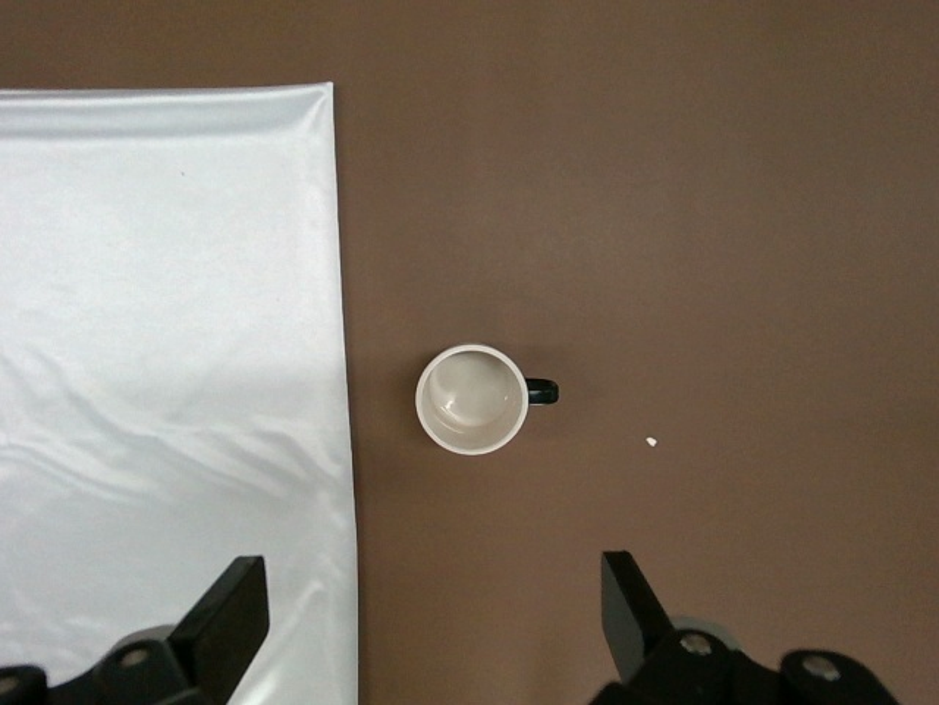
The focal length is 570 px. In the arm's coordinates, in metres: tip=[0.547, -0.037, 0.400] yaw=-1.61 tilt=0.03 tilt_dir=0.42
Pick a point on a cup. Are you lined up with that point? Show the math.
Cup: at (474, 397)
Spot straight below the gripper: (463, 380)
Gap right in the image ≈ 0.010 m
Gap up in the image ≈ -0.018 m
Image right, in the arm's axes = (cos(yaw), sin(yaw)) = (cos(-1.61), sin(-1.61)) = (-0.039, -0.999)
Image up, in the arm's axes = (-sin(yaw), cos(yaw)) = (0.999, -0.039)
Move = gap right · image right + gap up · image up = 0.010 · (-0.039, -0.999) + (-0.018) · (0.999, -0.039) = (-0.018, -0.009) m
Goal = tip + move = (0.547, -0.037) + (-0.018, -0.009) = (0.529, -0.046) m
Length of the move = √((-0.018)² + (-0.009)²) = 0.02012 m
Lined up (within 0.02 m)? 0.02012 ≥ 0.02, so no
